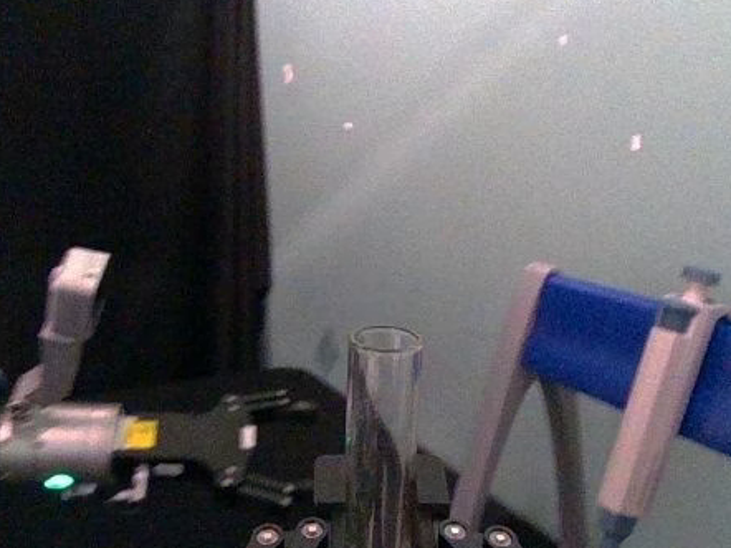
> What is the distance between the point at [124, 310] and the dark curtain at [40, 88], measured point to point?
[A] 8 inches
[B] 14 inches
B
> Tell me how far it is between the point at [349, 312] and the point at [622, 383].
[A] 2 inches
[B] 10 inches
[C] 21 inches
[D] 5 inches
C
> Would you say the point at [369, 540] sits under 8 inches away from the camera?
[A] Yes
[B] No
A
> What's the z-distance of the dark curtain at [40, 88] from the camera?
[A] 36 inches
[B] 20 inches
A
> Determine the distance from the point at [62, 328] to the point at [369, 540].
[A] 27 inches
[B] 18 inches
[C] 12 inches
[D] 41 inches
C
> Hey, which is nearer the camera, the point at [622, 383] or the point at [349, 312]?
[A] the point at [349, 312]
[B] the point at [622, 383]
B
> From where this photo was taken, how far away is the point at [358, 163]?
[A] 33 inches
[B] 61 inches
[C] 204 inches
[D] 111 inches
A
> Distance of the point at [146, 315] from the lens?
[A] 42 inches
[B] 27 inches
A
